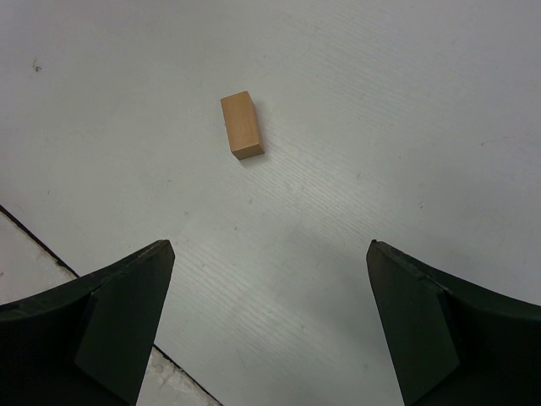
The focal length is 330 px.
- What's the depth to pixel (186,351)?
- It's 27.6 centimetres away.
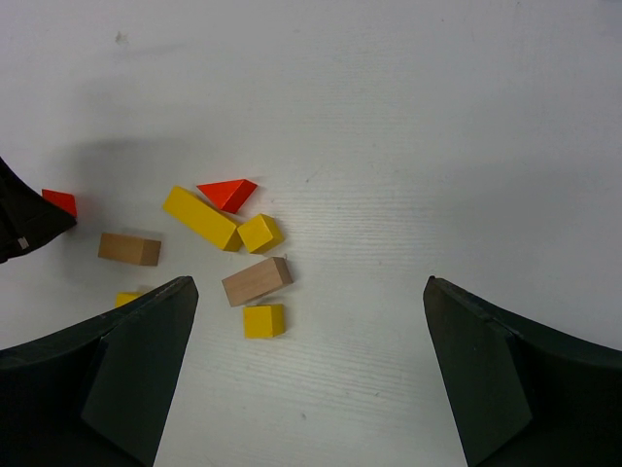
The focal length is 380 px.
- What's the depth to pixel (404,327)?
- It's 29.3 centimetres away.
